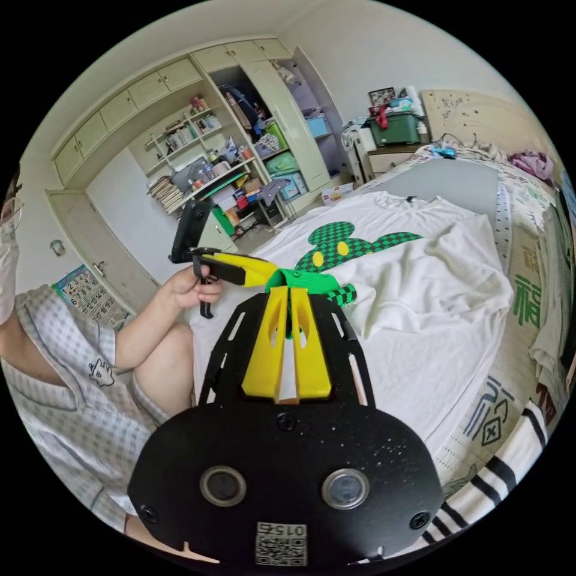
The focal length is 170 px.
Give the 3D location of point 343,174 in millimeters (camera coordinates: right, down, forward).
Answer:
(895, -1792, 2196)

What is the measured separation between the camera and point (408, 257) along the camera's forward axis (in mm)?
239

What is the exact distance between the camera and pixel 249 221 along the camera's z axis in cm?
243.2

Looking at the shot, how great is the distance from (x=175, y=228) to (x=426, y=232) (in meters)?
2.674

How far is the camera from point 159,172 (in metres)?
1.543

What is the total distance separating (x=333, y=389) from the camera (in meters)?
0.059

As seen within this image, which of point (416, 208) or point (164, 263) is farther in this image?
point (164, 263)

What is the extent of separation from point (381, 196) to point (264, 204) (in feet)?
5.031

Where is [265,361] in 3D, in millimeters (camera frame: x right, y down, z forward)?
(-9, 31, 69)

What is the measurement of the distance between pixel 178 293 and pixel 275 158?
2264mm

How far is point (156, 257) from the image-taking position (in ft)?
6.767

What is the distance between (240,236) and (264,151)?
1.252m

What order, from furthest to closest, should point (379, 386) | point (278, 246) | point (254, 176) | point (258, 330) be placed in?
point (254, 176) > point (278, 246) > point (379, 386) > point (258, 330)

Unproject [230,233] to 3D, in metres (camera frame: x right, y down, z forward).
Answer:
(-0.749, -0.752, 2.126)

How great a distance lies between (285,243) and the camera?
1.530 feet

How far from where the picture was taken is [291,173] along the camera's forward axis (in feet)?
6.417

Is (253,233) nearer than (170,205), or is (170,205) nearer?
(170,205)

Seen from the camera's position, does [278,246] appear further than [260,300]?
Yes

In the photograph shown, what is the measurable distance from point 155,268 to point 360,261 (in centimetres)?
284.8

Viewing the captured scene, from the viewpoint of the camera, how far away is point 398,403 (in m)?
0.125

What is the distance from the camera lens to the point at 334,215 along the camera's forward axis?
1.572 ft

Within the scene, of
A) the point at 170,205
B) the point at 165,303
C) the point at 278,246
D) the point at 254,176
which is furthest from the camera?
the point at 254,176

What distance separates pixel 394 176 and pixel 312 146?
1844 millimetres
